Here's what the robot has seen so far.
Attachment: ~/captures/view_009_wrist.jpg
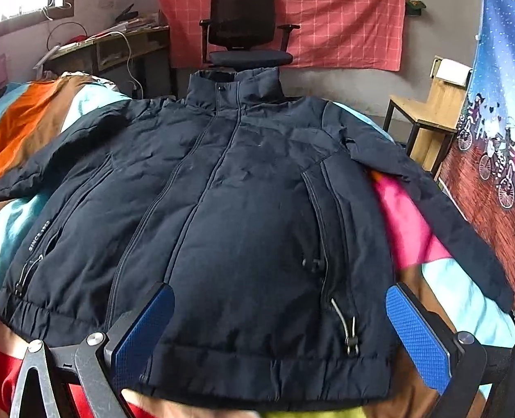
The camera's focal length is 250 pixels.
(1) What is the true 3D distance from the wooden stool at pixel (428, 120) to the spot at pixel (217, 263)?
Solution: about 108.0 centimeters
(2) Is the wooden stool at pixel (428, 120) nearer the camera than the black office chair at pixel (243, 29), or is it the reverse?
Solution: the wooden stool
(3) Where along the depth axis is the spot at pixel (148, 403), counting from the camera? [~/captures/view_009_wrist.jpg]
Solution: about 15.1 centimeters
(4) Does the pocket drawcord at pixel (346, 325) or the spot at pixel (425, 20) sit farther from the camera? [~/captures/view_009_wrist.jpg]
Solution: the spot at pixel (425, 20)
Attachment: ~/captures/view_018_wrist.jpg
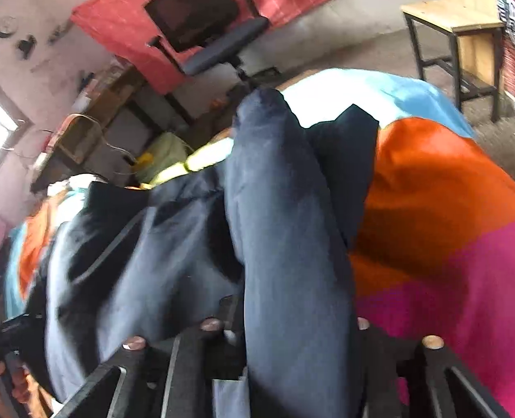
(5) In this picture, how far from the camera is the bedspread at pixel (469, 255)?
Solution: about 13.5 centimeters
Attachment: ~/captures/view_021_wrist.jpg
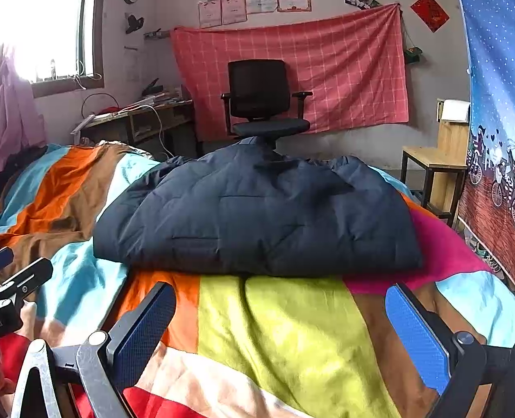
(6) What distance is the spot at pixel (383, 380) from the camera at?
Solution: about 20.4 centimeters
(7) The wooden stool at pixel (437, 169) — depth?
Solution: about 89.6 centimeters
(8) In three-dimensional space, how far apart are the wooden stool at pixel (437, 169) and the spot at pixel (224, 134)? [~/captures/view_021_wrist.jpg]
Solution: about 158.8 centimeters
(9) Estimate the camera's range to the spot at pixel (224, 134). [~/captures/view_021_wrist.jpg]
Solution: about 199.4 centimeters
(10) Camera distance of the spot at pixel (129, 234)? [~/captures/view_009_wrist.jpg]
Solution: about 22.6 centimeters
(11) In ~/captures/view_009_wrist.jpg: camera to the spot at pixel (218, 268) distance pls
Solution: about 20.0 centimeters
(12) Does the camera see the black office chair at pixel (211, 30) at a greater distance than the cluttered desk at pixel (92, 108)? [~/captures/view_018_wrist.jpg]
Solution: yes
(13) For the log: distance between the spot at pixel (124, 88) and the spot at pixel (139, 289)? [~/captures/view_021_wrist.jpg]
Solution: about 163.0 centimeters
